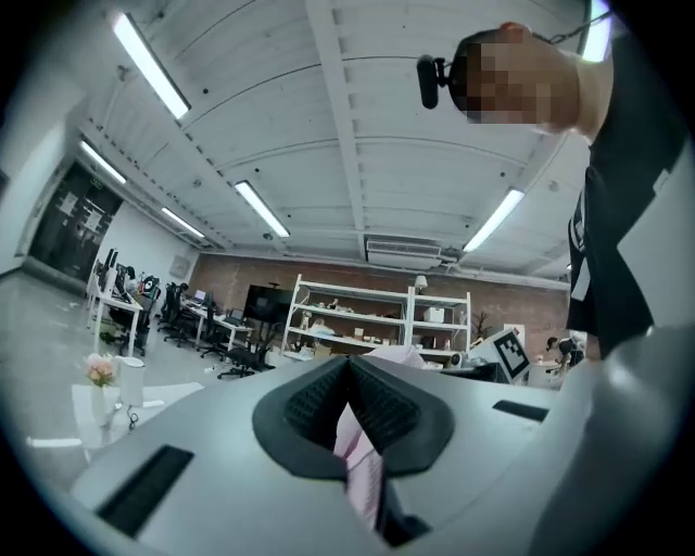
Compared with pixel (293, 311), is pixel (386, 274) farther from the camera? yes
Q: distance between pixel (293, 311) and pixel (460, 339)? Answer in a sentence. It comes to 364 cm.
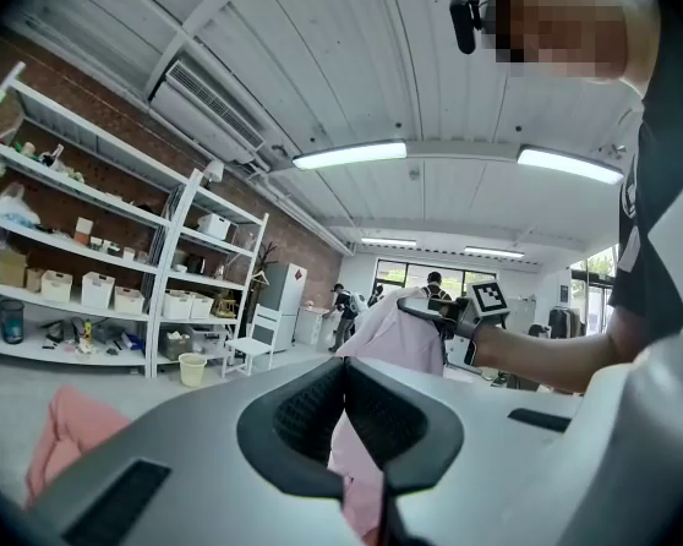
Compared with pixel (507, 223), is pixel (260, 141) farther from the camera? no
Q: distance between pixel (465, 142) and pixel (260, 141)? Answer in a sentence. It comes to 257 cm.
